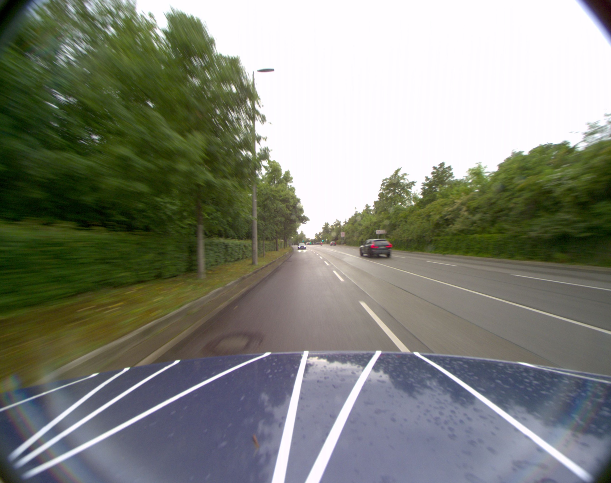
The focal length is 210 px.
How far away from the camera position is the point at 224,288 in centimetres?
657

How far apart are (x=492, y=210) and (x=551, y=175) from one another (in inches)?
233

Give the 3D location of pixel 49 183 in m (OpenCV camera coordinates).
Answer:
(-7.61, -1.77, 6.34)

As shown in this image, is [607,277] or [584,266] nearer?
[607,277]

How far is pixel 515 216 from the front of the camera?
12.8m

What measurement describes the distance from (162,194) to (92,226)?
10.2 ft

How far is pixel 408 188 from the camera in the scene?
37509mm

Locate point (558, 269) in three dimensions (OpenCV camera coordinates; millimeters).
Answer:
(11200, 1132, 9560)

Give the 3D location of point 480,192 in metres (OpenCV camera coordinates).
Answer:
(13.92, -4.11, 17.16)

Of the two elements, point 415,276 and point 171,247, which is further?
point 415,276

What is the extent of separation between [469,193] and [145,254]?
2370cm

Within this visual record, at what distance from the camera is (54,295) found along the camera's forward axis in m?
3.56

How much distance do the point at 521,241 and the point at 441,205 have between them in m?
9.93

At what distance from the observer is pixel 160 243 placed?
6.34 metres

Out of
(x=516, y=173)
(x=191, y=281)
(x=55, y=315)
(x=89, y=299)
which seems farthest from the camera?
(x=516, y=173)

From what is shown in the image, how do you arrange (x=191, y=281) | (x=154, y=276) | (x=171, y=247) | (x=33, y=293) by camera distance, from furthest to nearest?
(x=191, y=281) > (x=171, y=247) > (x=154, y=276) > (x=33, y=293)

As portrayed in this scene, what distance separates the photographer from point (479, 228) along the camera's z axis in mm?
15619

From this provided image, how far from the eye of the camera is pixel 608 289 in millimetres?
6171

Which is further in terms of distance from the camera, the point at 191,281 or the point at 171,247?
the point at 191,281

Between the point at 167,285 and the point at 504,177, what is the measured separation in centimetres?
1949

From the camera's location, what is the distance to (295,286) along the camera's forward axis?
8.17 meters

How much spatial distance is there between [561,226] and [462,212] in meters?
7.67

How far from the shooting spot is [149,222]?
360 inches
